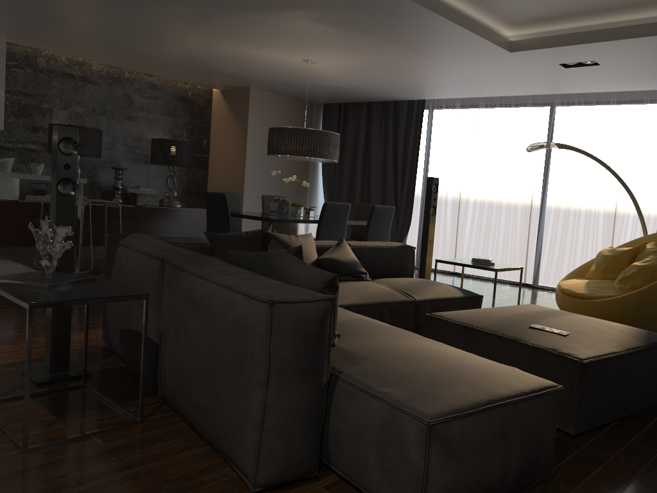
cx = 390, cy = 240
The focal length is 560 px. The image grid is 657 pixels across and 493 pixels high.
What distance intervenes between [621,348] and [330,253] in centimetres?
203

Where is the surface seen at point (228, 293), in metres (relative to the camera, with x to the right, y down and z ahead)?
(-0.61, 0.19, 2.11)

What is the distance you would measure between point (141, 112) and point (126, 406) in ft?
21.2

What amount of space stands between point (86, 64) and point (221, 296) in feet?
22.1

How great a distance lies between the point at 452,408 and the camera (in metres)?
1.81

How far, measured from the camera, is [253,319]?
193cm

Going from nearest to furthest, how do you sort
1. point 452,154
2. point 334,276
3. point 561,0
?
point 334,276
point 561,0
point 452,154

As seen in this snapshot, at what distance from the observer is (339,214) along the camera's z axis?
5596 millimetres

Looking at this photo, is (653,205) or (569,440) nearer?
(569,440)

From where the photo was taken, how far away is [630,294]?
442cm

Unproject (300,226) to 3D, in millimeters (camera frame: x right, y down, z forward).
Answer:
(-1017, -165, 6382)

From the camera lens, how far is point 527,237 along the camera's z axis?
25.3ft

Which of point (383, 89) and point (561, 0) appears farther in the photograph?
point (383, 89)

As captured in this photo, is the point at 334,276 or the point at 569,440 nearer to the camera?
the point at 334,276

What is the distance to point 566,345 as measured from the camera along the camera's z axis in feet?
9.05

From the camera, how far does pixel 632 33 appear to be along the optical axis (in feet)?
15.1

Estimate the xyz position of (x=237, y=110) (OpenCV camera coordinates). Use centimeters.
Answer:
(-229, -195, 844)

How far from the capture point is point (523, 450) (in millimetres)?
1976

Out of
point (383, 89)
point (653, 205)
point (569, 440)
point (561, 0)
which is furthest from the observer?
point (383, 89)

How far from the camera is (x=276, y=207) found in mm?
6136

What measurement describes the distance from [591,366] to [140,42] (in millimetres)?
5711

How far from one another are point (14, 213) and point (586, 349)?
20.9ft

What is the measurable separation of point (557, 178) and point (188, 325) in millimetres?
6143
